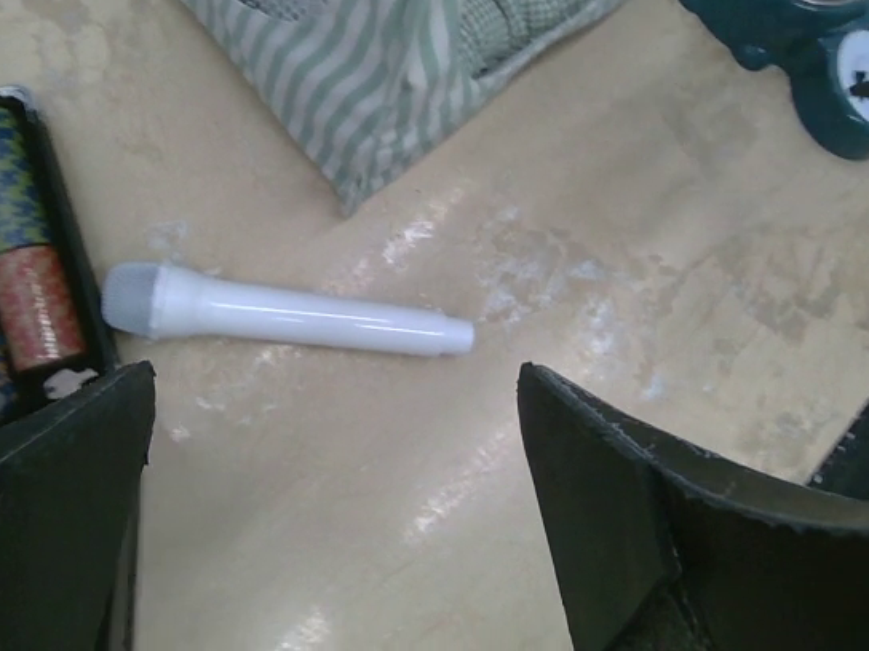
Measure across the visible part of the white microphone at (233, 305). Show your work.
Actual size: about 22.4 cm
Edge pixels: (102, 297), (461, 320)
Size in the image = sqrt((461 - 102)^2 + (320 - 297)^2) = 360 px
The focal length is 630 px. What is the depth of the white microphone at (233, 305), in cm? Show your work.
Distance from the camera = focal length * actual size / size in the image = 630 * 22.4 / 360 = 39.2 cm
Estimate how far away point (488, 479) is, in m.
0.428
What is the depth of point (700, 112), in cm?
51.2
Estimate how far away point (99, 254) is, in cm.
40.2
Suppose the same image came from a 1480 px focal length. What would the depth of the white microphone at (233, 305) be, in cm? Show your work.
Distance from the camera = focal length * actual size / size in the image = 1480 * 22.4 / 360 = 92.1 cm
